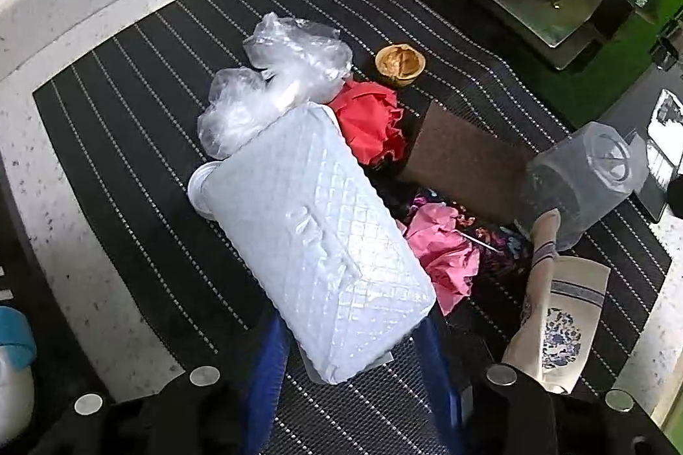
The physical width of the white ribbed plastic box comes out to 3.6cm.
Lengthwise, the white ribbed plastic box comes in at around 6.2cm.
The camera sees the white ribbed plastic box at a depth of 9.3cm.
